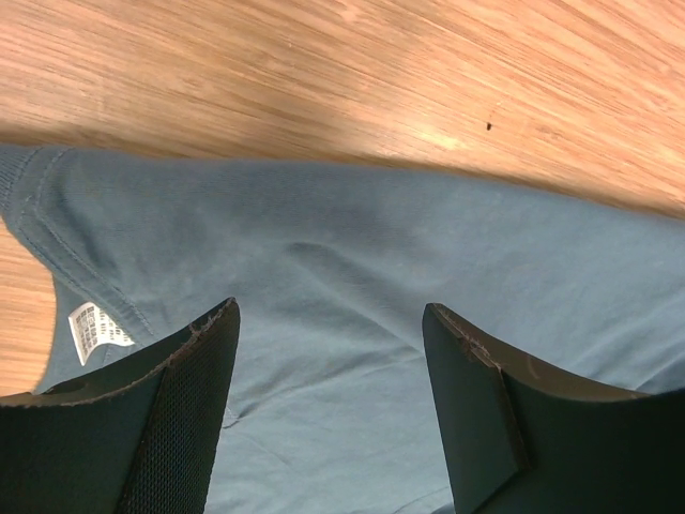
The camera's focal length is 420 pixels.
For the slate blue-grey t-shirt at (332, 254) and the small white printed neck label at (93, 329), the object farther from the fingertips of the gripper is the small white printed neck label.
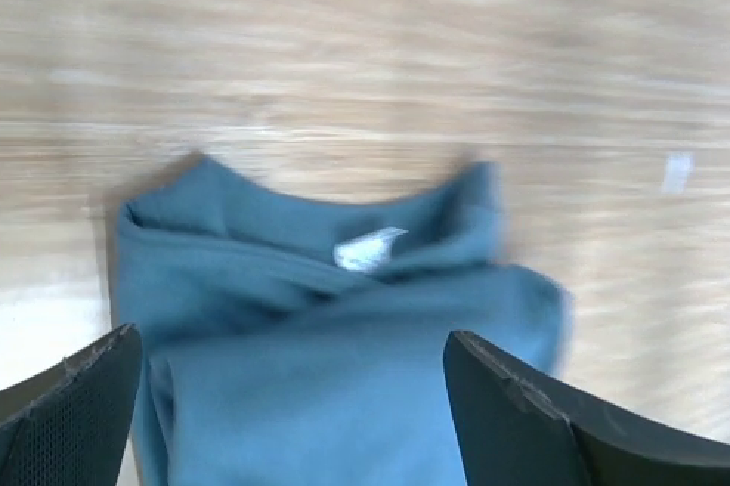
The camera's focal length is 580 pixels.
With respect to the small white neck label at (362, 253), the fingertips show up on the left side of the frame.
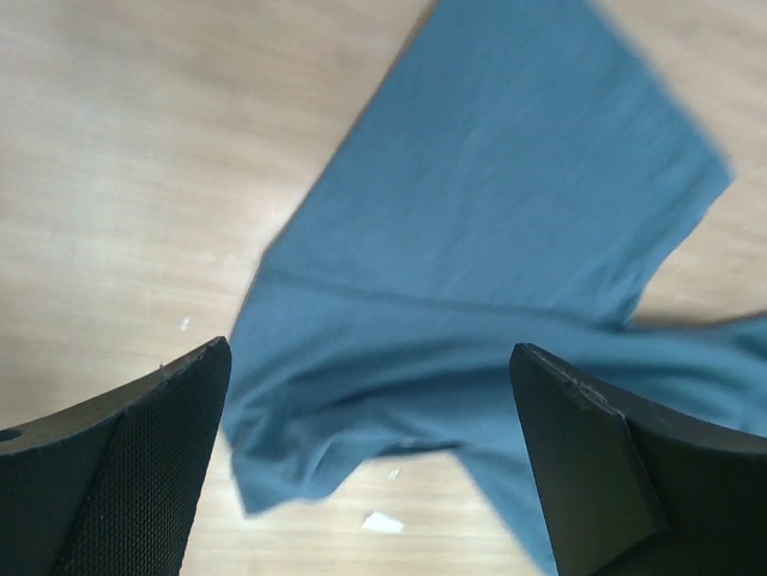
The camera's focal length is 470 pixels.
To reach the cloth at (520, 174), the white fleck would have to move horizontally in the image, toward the right.
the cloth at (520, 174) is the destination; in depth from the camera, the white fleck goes closer
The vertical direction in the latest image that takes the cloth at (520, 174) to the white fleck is down.
